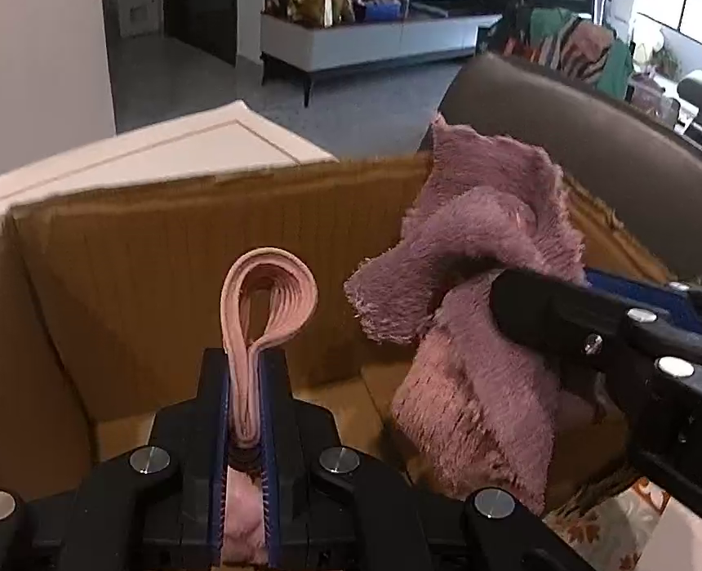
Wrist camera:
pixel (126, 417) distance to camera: 24 centimetres
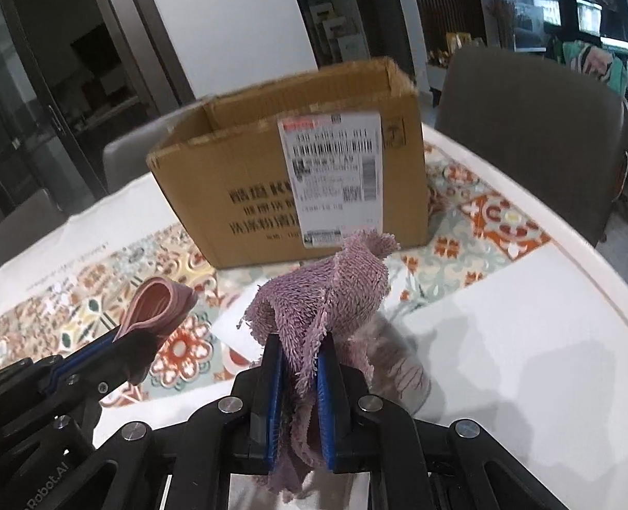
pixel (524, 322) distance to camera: 21 centimetres
